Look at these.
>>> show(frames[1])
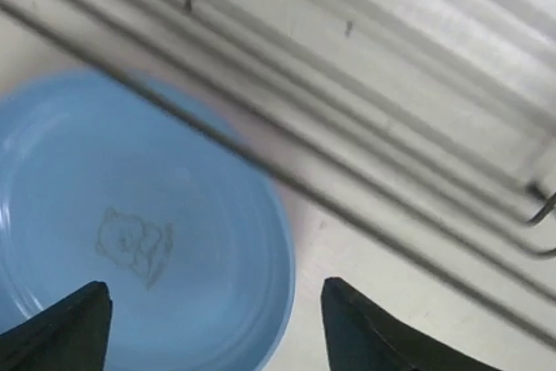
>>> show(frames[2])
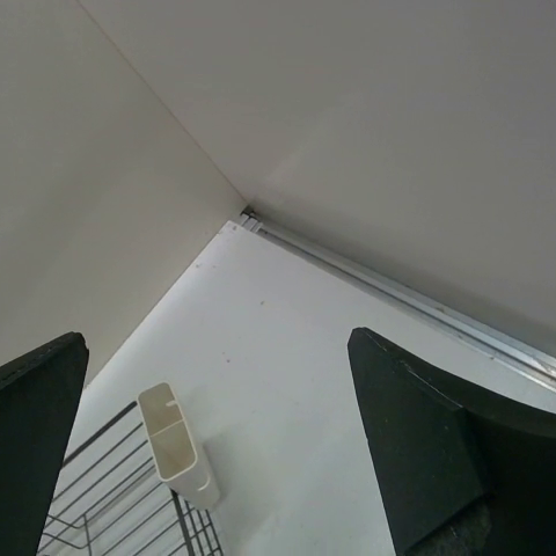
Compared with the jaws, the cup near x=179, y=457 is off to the left.
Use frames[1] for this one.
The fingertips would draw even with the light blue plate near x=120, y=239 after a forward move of 10.3cm.
